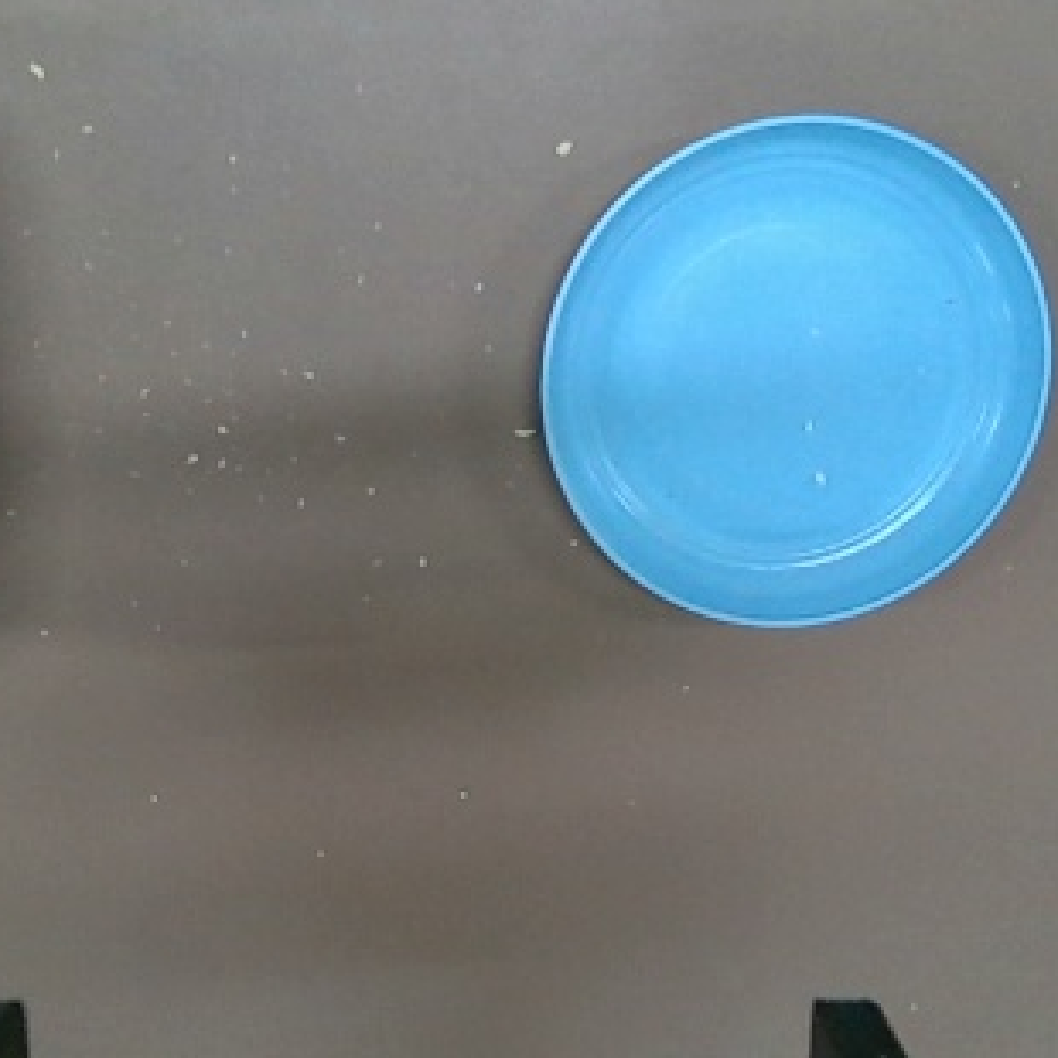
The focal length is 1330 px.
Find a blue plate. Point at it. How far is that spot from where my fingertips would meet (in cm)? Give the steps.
Where the fingertips would meet: pixel (426, 1026), depth ~ 16.4 cm
Blue plate: pixel (796, 349), depth ~ 52.2 cm
Ahead = object depth - fingertip depth = 52.2 - 16.4 = 35.8 cm
Right of the fingertips ~ 12.3 cm
Down from the fingertips ~ -13.2 cm
Distance = sqrt(ahead**2 + right**2 + down**2) = sqrt(35.8**2 + 12.3**2 + (-13.2)**2) = 40.1 cm
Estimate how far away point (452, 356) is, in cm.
52.1
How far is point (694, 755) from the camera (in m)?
0.576
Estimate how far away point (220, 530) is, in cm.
53.6
